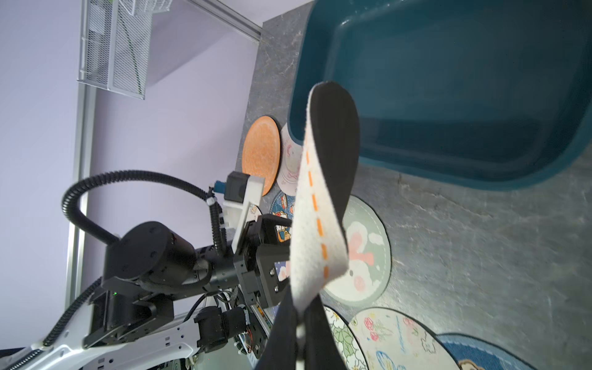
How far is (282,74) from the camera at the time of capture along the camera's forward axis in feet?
1.719

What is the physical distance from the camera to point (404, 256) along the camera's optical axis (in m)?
0.286

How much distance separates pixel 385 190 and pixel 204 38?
0.616 meters

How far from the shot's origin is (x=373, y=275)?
31.7cm

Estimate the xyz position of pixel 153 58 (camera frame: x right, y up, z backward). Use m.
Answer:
(-0.372, 0.301, -0.541)

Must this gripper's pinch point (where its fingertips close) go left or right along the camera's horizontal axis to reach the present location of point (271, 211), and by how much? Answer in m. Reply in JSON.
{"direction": "left", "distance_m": 0.063}

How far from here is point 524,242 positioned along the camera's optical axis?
0.203 metres

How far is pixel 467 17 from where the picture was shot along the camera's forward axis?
9.59 inches

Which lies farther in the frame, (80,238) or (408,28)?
(80,238)

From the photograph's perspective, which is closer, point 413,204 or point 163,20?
point 413,204

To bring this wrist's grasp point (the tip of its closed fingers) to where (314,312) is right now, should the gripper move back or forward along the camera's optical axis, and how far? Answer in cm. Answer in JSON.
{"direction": "back", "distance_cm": 1.9}

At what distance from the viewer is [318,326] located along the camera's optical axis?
0.232 feet

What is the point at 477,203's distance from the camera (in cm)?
23.1

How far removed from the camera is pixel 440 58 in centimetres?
26.3

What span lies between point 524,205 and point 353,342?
11.49 inches

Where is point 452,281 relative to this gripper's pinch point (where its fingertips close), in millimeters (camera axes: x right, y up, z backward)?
(185, -59, -150)

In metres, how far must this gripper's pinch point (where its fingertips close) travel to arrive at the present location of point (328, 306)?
0.335

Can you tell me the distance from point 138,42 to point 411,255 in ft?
2.054

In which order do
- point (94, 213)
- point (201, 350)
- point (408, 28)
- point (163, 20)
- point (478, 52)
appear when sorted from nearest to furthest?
point (478, 52), point (408, 28), point (201, 350), point (163, 20), point (94, 213)

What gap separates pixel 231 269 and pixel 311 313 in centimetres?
19.9

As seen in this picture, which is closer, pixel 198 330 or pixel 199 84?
pixel 198 330

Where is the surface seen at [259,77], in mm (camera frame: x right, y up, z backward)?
(-107, 286, -608)

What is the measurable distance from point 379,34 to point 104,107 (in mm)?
642

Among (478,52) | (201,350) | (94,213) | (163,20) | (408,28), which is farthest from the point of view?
(94,213)

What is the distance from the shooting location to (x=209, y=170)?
0.715 metres

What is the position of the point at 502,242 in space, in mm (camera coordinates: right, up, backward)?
(215, -59, -215)

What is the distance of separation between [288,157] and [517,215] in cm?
37.7
